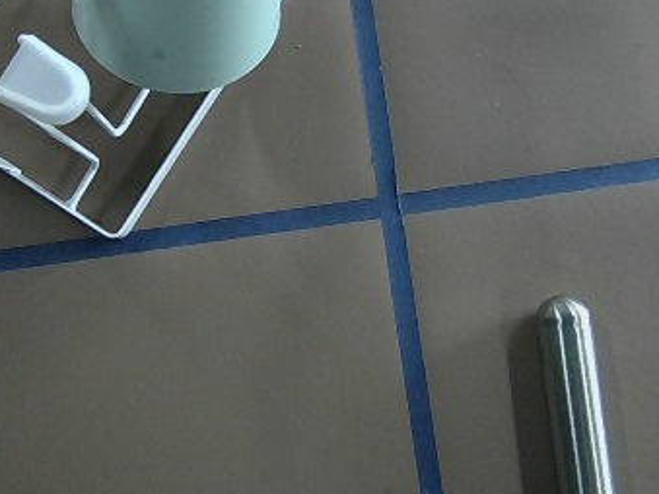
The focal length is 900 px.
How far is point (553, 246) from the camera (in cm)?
40.7
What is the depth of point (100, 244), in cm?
40.5
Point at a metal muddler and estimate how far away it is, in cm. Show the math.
Location: (566, 339)
Endpoints: (562, 492), (612, 485)
Apparent size = sqrt((612 - 562)^2 + (492 - 485)^2) = 50 px
Physical size ≈ 2.1 cm
Distance from the camera = focal length * physical size / apparent size = 900 * 2.1 / 50 = 37.8 cm
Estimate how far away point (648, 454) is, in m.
0.40
